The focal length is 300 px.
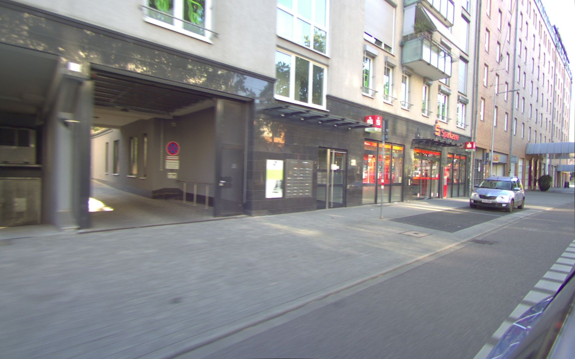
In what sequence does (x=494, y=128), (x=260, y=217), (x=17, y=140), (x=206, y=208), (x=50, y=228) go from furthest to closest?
(x=494, y=128)
(x=17, y=140)
(x=206, y=208)
(x=260, y=217)
(x=50, y=228)

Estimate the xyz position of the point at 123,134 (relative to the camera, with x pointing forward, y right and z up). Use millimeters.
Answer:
(17065, -9183, 2305)

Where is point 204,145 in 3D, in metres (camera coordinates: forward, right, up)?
(11.75, -3.15, 1.16)

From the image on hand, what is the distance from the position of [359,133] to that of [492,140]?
1949cm

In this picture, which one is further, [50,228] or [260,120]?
[260,120]

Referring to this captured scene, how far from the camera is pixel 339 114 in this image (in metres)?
10.00

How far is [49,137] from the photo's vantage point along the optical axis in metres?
36.0

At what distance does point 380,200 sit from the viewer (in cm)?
1454

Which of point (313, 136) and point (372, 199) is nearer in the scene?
point (313, 136)

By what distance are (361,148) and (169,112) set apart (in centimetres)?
805

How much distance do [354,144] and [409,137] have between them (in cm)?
496

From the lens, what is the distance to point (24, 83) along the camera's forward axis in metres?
9.07

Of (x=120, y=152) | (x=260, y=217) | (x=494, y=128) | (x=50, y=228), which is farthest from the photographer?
(x=494, y=128)

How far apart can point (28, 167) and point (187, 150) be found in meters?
8.97

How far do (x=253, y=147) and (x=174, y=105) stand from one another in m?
3.87

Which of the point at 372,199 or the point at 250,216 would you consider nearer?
the point at 250,216

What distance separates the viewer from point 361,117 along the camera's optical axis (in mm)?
12923

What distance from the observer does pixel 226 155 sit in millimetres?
9105

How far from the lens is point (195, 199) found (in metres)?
11.8

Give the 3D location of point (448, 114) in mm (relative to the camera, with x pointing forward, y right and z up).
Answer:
(19394, 10740, 3869)

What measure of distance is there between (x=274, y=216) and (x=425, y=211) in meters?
6.48

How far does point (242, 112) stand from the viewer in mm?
9587

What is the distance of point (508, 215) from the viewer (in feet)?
38.4
